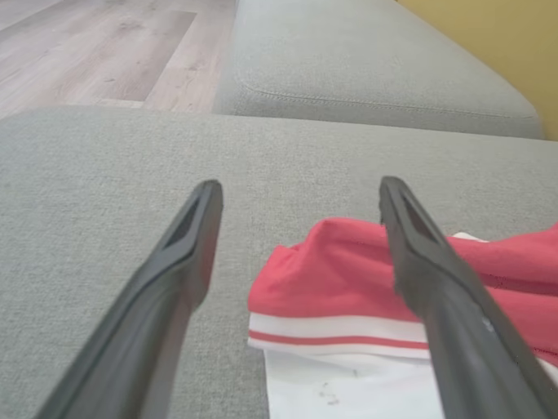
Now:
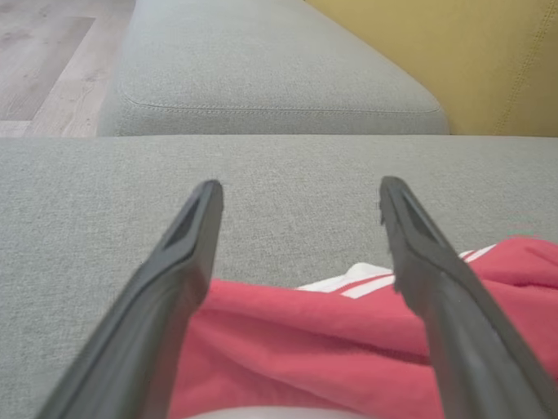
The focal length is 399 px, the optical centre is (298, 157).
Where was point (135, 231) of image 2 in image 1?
[273, 188]
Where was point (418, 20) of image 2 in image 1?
[519, 25]
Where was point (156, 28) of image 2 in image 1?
[264, 25]
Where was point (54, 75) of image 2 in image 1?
[161, 63]
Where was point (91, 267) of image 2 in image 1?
[244, 210]
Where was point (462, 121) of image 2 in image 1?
[557, 129]
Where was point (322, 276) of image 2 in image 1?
hidden
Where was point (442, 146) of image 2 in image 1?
[539, 148]
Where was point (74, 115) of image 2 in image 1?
[179, 99]
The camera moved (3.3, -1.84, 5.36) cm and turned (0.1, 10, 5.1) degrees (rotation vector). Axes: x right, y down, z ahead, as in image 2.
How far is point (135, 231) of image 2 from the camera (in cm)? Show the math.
Same point in image 1: (273, 188)
Lens distortion: small
Corrected for the turn = (273, 188) rotated by (-0.1, -10, -5.1) degrees = (205, 195)
Disparity in x = 205 - 135 = 70 px
Pixels from centre = 205 - 298 = -93 px
Depth = (focal length * move right - pixels from centre * move ahead) / disparity = (399 * 3.3 - (-93) * 5.36) / 70 = (1316.7 - (-498.48)) / 70 = 1815.18 / 70 = 25.9 cm
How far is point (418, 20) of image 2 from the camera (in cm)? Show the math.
Same point in image 1: (519, 25)
Lens distortion: small
Corrected for the turn = (519, 25) rotated by (-0.1, -10, -5.1) degrees = (424, 21)
Disparity in x = 424 - 418 = 6 px, too small to triangulate
Estimated depth ≈ 83.2 cm
